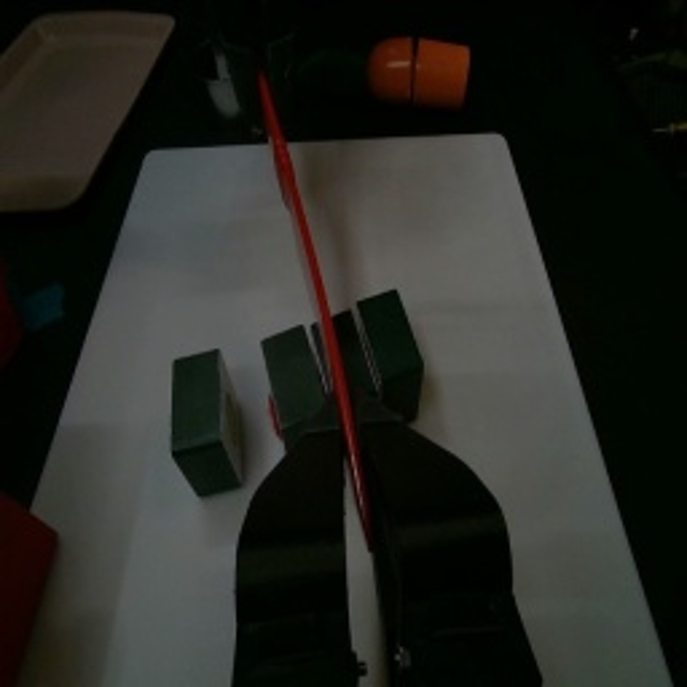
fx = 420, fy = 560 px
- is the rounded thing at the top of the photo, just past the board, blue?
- no, it's orange
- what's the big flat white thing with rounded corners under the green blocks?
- it looks like a white cutting board.
- Report the point-to-point distance between the spot at <422, 60> and the white cutting board at <511, 296>. Say it as you would aloud.
- fourteen centimetres
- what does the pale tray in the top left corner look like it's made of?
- probably plastic
- Please tell me the depth of the spot at <422, 60> as seen from the camera. Say it as you would aloud.
- twenty-seven centimetres
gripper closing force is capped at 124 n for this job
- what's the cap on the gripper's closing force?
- the closing force is capped at 124 n.
- does the surface at <621, 615> sit closer to the lens than the surface at <291, 318> does
Answer yes or no.
- yes
- How far into the scene is the white cutting board at <511, 296>, counting from the camera? Say it as you would aloud.
- twenty-two centimetres
